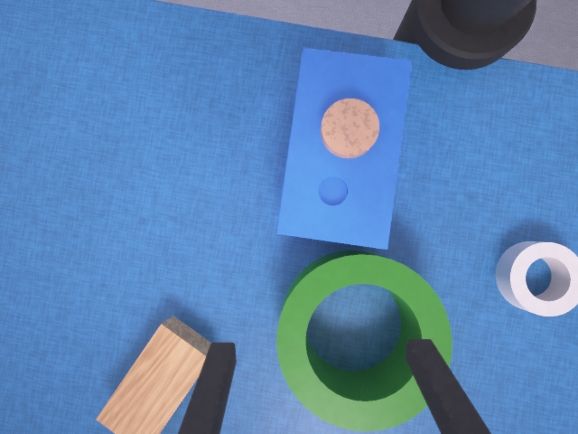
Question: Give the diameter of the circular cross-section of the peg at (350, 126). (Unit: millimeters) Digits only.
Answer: 35

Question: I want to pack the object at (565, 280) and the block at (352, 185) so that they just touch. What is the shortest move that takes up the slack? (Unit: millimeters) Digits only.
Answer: 101

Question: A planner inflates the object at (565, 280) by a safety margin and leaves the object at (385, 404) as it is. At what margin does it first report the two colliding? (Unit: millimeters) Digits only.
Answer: 60

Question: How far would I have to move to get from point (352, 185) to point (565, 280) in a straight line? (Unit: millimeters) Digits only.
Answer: 182

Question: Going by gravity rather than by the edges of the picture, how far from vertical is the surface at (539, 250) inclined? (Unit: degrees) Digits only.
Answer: 90

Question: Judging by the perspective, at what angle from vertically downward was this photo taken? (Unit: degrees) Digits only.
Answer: 3

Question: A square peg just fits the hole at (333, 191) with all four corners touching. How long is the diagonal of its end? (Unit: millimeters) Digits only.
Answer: 18

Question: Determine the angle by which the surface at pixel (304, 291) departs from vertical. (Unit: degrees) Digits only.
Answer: 90

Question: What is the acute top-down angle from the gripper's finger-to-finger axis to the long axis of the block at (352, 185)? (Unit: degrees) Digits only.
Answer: 81

